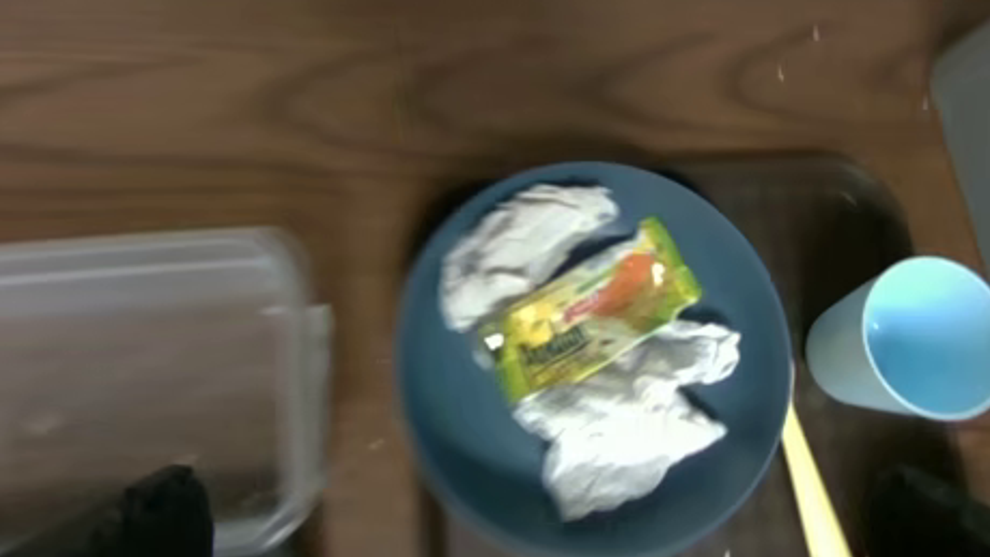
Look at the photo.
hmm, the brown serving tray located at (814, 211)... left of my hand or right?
Right, I think.
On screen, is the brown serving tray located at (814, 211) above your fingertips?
Yes.
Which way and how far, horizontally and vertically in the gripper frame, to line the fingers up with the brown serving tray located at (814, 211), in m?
The sideways and vertical offset from the gripper's axis to the brown serving tray located at (814, 211) is 0.17 meters to the right and 0.09 meters down.
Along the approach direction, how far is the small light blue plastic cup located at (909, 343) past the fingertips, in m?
I'd say 0.25 meters.
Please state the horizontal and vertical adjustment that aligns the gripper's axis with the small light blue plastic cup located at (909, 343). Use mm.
It's 203 millimeters to the right and 135 millimeters down.
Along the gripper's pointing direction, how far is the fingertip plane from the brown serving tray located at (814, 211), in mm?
Looks like 333 millimeters.
